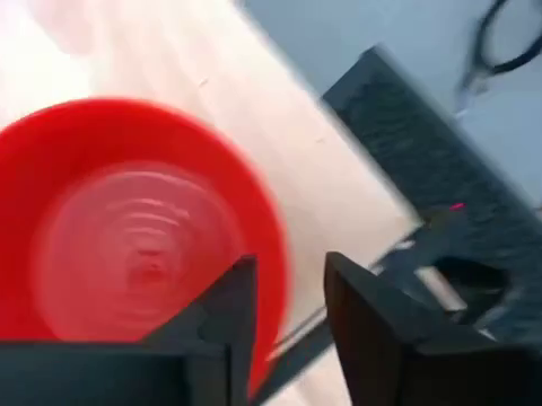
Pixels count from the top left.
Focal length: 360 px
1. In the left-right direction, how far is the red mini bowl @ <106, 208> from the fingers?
71 millimetres to the left.
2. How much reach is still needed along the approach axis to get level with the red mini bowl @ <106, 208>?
42 millimetres.
